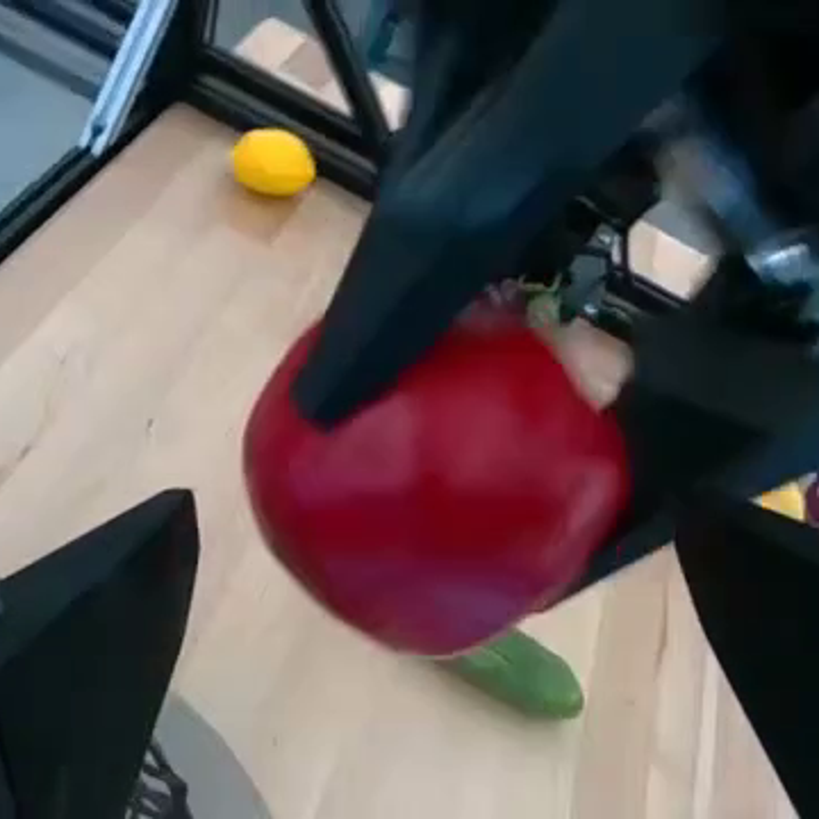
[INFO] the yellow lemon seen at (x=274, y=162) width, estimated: 6.4 cm.
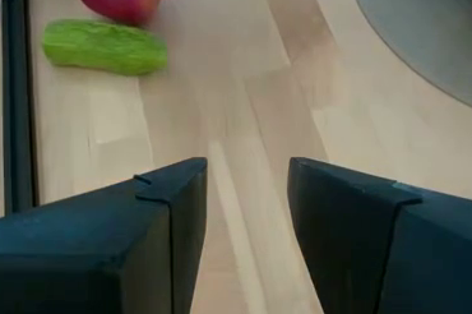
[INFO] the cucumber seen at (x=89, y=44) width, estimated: 4.2 cm.
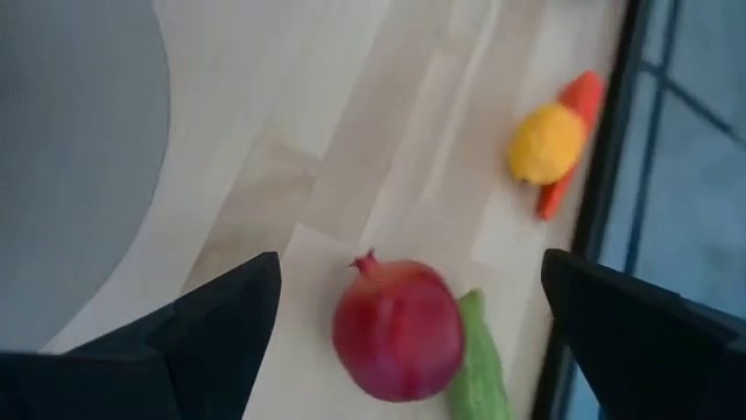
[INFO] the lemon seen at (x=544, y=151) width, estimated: 5.3 cm.
